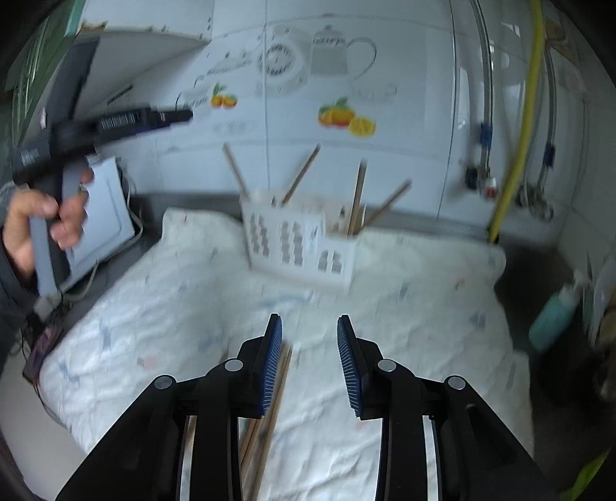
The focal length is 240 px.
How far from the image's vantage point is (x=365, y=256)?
0.437 m

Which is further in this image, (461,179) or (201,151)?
(201,151)

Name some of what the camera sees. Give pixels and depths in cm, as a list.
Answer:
- padded bench (404,308): 35.8 cm

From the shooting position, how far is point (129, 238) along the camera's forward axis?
55.2 cm

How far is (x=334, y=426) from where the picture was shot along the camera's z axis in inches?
8.30

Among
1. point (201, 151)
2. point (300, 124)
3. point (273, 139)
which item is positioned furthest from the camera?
point (201, 151)

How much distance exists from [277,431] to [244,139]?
0.480 meters

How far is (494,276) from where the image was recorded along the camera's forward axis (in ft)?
1.204

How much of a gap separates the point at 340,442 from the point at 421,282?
1.033 ft

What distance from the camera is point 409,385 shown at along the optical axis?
6.5cm

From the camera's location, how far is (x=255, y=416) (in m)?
0.064

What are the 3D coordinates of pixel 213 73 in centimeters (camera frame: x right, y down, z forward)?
(-19.1, -38.3, 33.7)

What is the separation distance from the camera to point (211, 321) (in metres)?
0.334

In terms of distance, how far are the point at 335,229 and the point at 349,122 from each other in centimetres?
18.7

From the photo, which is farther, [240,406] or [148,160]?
[148,160]

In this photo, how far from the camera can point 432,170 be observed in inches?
13.63

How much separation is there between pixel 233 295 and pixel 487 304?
46.7 centimetres

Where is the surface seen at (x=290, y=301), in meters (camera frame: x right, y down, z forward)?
(-0.028, 0.063, 0.376)
